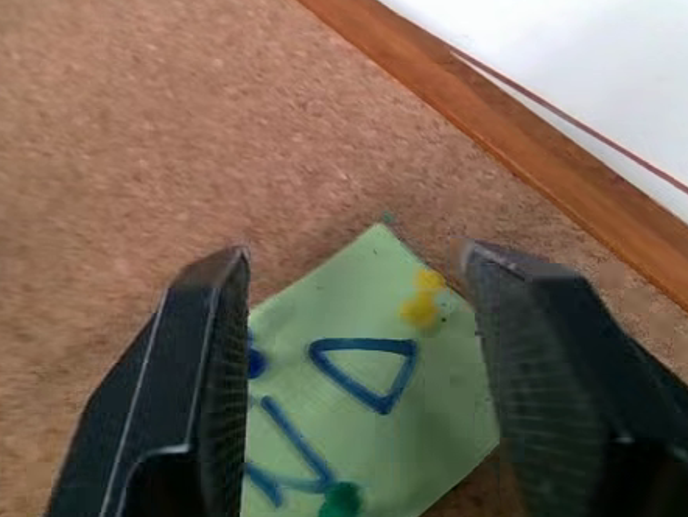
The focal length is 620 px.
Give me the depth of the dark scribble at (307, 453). 114 mm
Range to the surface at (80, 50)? 181 mm
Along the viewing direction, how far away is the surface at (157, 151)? 157 mm
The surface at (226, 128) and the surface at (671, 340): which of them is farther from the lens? The surface at (226, 128)
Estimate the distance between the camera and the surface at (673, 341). 130 mm
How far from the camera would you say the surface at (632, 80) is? 187 mm
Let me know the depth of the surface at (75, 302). 132 mm
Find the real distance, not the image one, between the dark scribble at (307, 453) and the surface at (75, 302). 61 mm
